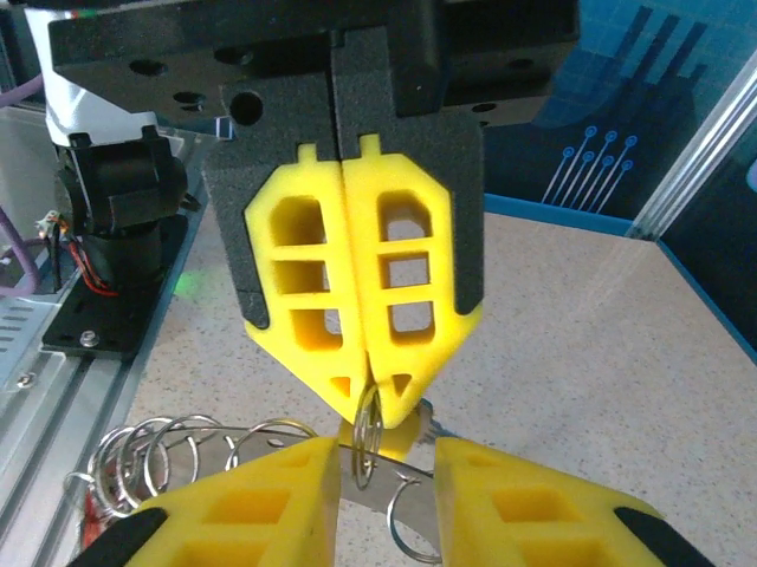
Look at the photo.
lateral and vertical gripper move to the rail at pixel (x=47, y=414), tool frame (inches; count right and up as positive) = -9.6, -6.1
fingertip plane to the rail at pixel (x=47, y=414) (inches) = 7.4
